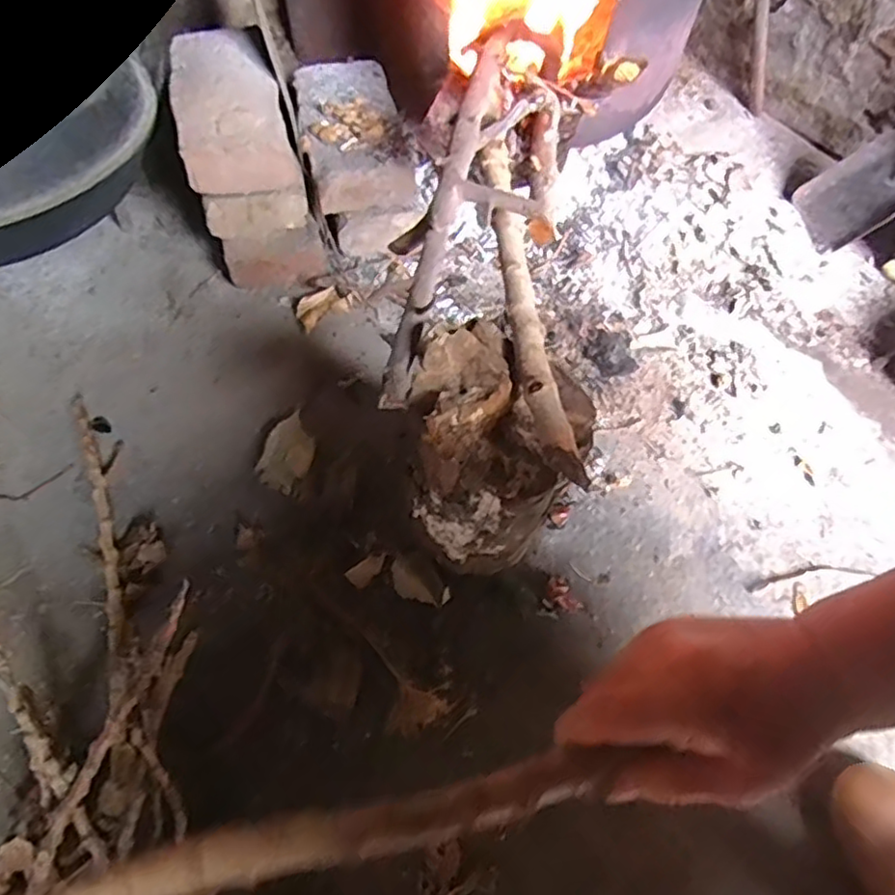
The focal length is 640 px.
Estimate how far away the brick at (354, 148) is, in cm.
77.9
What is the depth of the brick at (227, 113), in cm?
68.9
